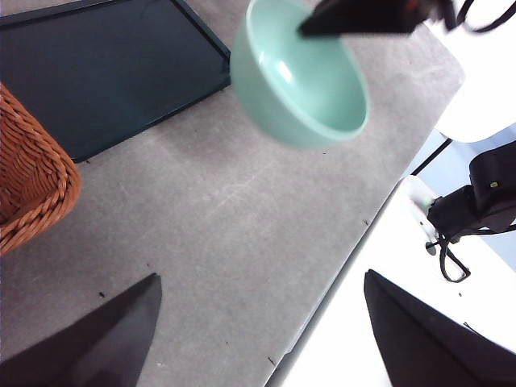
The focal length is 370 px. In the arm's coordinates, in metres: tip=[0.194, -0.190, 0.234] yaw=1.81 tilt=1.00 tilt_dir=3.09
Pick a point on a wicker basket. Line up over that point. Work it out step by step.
Wicker basket: at (40, 181)
Where the gripper would land: (155, 371)
Offset right in the image ≈ -0.110 m
Offset up in the image ≈ 0.112 m
Image right, in the arm's axes = (cos(yaw), sin(yaw)) = (cos(1.81), sin(1.81)) = (-0.237, 0.972)
Image up, in the arm's axes = (-sin(yaw), cos(yaw)) = (-0.972, -0.237)
Move = offset right × image right + offset up × image up = -0.110 × (-0.237, 0.972) + 0.112 × (-0.972, -0.237) = (-0.083, -0.133) m
Goal = tip + move = (0.194, -0.190) + (-0.083, -0.133) = (0.111, -0.323) m
Distance to move = √((-0.083)² + (-0.133)²) = 0.157 m
Lined up before the move (within 0.02 m)? 0.157 ≥ 0.02, so no
